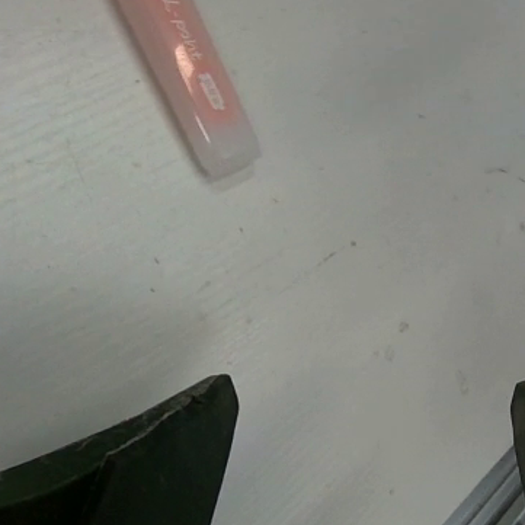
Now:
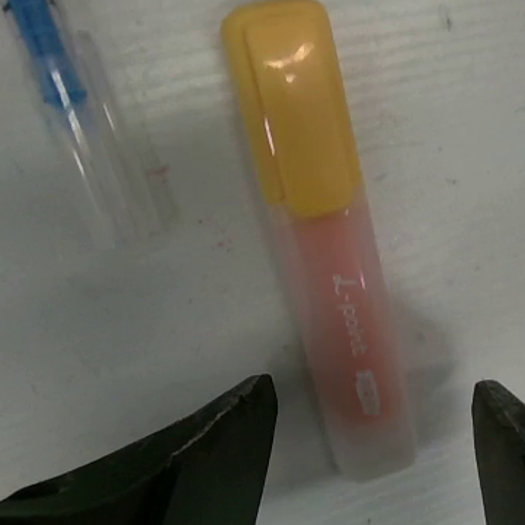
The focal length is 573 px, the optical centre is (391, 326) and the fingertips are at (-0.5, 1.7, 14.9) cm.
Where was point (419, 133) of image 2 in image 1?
out of view
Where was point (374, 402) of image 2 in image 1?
[218, 99]
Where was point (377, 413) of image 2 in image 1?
[223, 108]
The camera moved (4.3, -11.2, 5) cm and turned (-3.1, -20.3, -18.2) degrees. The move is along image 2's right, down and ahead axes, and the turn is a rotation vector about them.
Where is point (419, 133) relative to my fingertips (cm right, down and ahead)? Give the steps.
Same point in image 1: out of view, so can't triangulate
Estimated depth ≈ 14.2 cm
Right of the camera = (x - centre x) * depth / focal length = (419 - 391) * 14.2 / 573 = 0.7 cm
Down from the camera = (y - centre y) * depth / focal length = (133 - 326) * 14.2 / 573 = -4.8 cm
From the fingertips = (right, down, depth) - fingertips = (0.7, -4.8, 14.2) - (-0.5, 1.7, 14.9) = (1.2, -6.5, -0.7) cm
Between the fingers? no
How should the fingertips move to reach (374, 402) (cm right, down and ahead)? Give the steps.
Same point in image 1: (218, 99)
Lens distortion: small
With the camera's turn undone = (218, 99) rotated by (3.1, 20.3, 18.2) degrees = (505, 56)
Shift in y = 56 - 402 = -346 px
Pixels from centre = 56 - 326 = -270 px
Depth = (focal length * move down - pixels from centre * move ahead) / shift = (573 * (-11.2) - (-270) * 5) / (-346) = (-6417.6 - (-1350)) / (-346) = -5067.6 / (-346) = 14.6 cm
Right of the camera = (x - centre x) * depth / focal length = (374 - 391) * 14.6 / 573 = -0.4 cm
Down from the camera = (y - centre y) * depth / focal length = (402 - 326) * 14.6 / 573 = 1.9 cm
From the fingertips = (right, down, depth) - fingertips = (-0.4, 1.9, 14.6) - (-0.5, 1.7, 14.9) = (0.1, 0.2, -0.3) cm
Between the fingers? yes
